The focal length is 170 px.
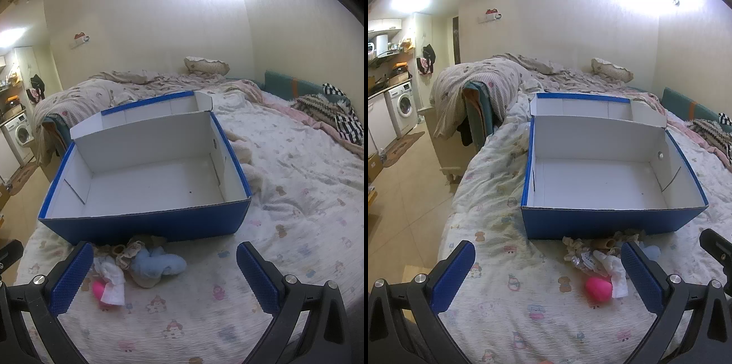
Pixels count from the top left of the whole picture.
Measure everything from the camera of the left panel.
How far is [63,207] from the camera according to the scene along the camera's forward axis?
11.19 inches

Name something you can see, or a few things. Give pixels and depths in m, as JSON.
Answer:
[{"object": "white cloth", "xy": [113, 283], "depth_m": 0.192}, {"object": "light blue plush", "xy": [157, 264], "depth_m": 0.211}]

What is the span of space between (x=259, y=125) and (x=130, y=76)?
1.28 metres

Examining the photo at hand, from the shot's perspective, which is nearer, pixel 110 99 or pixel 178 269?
pixel 178 269

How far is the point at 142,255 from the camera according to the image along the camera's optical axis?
22.3cm

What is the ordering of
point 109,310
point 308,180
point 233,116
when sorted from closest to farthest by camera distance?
point 109,310, point 308,180, point 233,116

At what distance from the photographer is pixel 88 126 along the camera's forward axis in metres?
0.45

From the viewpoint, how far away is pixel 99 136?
1.177 feet

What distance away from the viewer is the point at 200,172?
39.6 cm

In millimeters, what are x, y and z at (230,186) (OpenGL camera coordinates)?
(85, -7, -295)

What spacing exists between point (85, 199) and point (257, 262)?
1.343 ft

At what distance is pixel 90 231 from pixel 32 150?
101.2 cm

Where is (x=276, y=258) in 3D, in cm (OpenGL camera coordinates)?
(16.6, -12.6, -24.2)

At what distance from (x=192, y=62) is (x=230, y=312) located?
1738mm

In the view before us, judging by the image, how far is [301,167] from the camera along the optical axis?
0.41 metres

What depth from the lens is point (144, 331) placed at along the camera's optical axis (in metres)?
0.17

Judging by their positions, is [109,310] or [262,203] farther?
[262,203]

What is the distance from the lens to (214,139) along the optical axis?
37.8 cm
